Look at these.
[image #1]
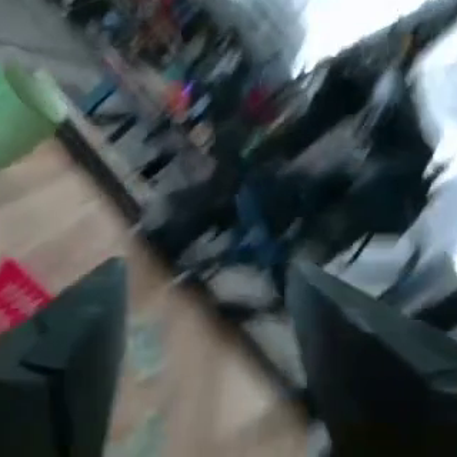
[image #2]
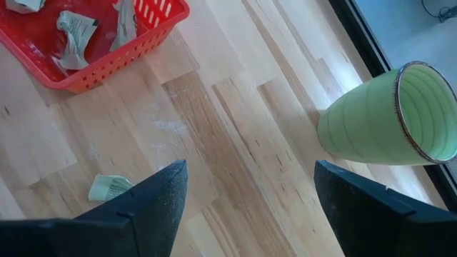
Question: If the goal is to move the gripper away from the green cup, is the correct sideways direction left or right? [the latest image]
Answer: Left.

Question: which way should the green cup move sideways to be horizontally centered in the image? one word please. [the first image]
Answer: Right.

